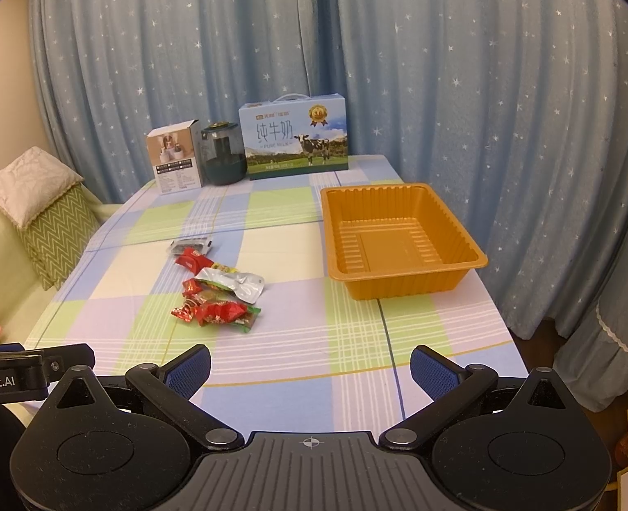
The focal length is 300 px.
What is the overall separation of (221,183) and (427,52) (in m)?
0.720

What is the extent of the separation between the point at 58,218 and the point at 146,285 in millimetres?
1021

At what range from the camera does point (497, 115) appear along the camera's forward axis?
31.45 inches

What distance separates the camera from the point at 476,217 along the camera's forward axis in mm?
1028

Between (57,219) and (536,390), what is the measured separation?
5.052ft

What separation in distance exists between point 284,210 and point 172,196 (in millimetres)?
364

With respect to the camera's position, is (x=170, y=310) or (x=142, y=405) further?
(x=170, y=310)

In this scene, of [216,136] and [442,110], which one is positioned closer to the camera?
[216,136]

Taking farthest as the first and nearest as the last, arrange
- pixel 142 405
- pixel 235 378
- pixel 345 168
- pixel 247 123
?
pixel 345 168 > pixel 247 123 > pixel 235 378 > pixel 142 405

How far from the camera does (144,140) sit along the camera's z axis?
1.120 meters

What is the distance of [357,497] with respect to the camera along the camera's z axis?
1.53 inches

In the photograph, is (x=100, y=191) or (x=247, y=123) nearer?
(x=247, y=123)

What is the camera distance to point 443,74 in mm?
759

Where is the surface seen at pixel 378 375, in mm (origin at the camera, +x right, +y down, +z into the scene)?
(73, 133, 319)

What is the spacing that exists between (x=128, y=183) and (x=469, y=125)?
1.488m

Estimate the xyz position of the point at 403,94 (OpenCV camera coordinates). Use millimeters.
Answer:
(275, -501, 833)

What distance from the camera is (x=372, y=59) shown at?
0.792m

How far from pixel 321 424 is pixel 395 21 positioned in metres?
0.994

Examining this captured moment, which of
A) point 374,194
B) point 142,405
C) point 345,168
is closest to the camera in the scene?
point 142,405

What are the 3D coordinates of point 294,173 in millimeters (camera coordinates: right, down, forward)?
(-51, -224, 814)

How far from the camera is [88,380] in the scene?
2.51 inches

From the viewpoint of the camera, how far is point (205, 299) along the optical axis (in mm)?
423

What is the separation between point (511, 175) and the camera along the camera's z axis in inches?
36.31
